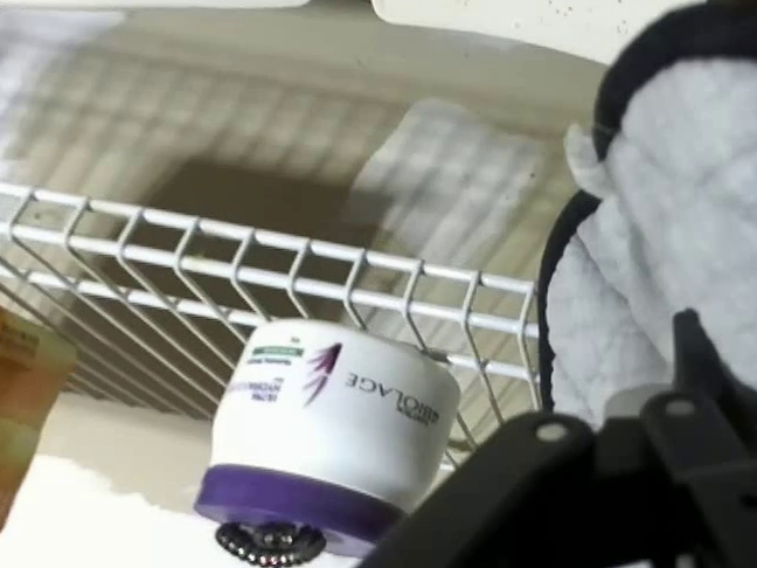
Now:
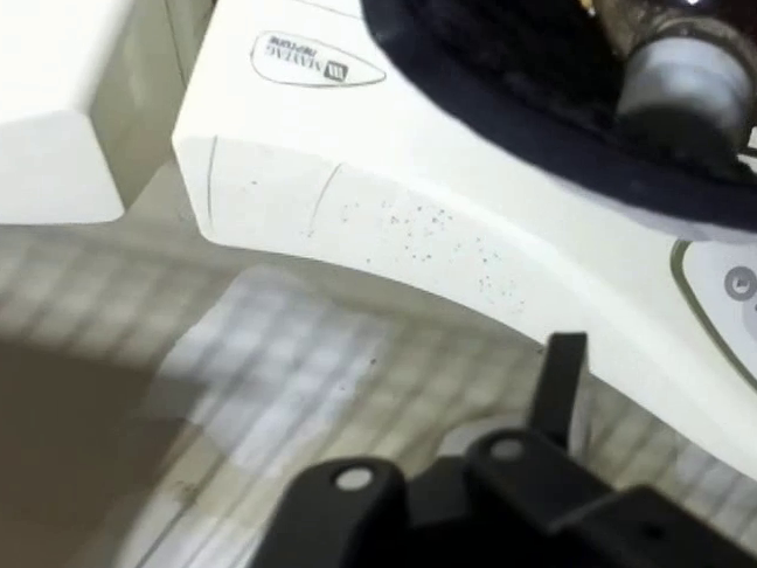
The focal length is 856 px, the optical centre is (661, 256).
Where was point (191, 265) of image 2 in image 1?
[370, 101]
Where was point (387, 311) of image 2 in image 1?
[541, 131]
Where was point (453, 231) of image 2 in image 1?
out of view
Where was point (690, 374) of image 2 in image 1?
out of view
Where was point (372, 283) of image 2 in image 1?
[526, 107]
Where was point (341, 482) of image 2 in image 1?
on the gripper
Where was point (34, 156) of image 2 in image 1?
out of view
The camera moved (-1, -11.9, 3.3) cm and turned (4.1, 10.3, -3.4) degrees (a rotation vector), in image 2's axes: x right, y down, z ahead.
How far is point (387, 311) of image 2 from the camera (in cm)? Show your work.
Match in image 1: (541, 131)
Lens distortion: small
Corrected for the turn = (541, 131) rotated by (-4.1, -10.3, 3.4) degrees = (386, 177)
Shift in y = 177 − 311 = -134 px
Pixels from centre = 177 − 256 = -79 px
Depth = (focal length × move down − pixels from centre × move ahead) ÷ shift = (856 × (-11.9) − (-79) × 3.3) ÷ (-134) = (-10186.4 − (-260.7)) ÷ (-134) = -9925.7 ÷ (-134) = 74.1 cm
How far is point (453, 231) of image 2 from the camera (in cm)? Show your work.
Match in image 1: out of view, so can't triangulate
Estimated depth ≈ 44.8 cm
